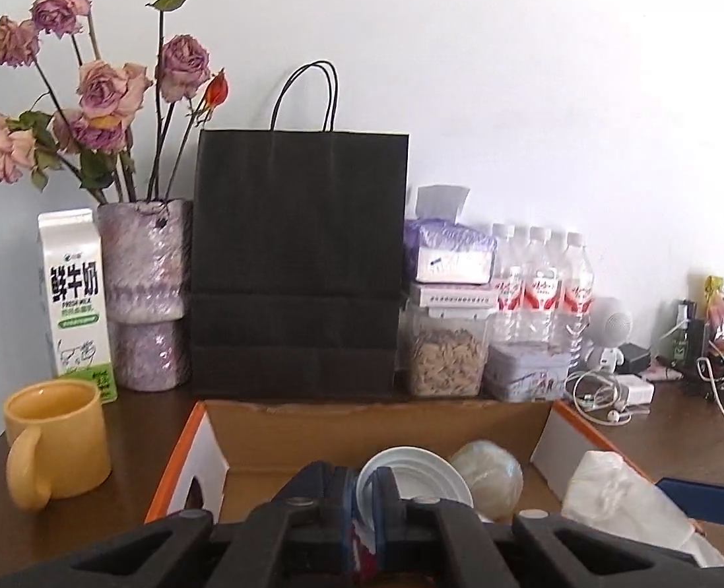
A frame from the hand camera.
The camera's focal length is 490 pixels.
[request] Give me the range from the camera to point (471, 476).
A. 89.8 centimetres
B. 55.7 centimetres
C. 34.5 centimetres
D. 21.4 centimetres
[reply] C.
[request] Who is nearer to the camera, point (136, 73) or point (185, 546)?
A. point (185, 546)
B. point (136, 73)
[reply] A.
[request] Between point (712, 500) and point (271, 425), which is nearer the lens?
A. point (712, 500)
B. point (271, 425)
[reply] A.
